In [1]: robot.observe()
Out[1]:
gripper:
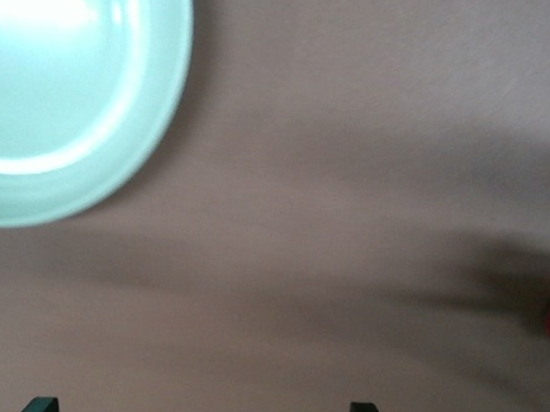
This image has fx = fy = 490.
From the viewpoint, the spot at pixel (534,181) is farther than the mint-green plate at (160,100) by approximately 46 mm.
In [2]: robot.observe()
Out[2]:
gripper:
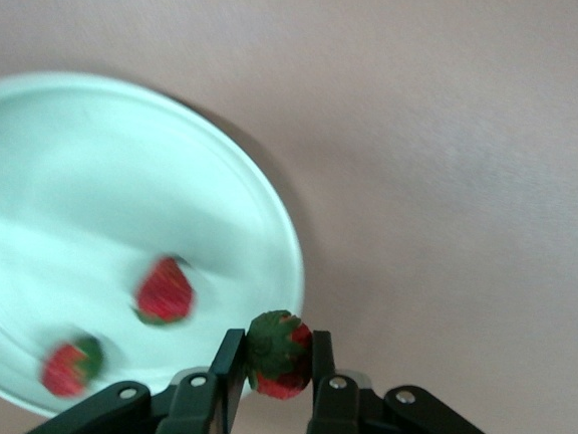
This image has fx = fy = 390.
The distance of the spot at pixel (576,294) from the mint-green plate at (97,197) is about 297 mm.
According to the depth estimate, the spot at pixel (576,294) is 246 mm from the camera.
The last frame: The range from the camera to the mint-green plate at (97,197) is 204 mm.
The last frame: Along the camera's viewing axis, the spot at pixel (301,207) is 214 mm out.
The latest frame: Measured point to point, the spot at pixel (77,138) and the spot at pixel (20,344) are 131 mm apart.
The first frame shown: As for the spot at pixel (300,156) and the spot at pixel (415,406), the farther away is the spot at pixel (415,406).
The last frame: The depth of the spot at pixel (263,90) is 190 mm.
